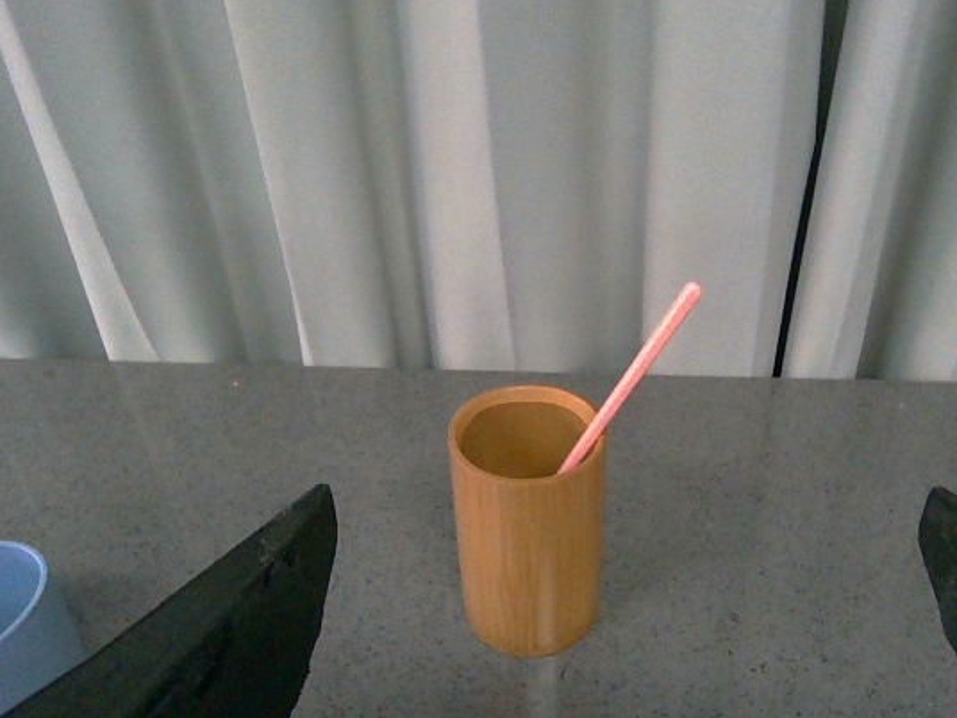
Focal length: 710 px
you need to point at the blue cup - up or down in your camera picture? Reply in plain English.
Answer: Down, as the camera sees it.
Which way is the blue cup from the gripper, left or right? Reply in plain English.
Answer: Left.
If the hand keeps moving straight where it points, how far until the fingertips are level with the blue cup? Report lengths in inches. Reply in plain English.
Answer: About 4.7 inches, forward only.
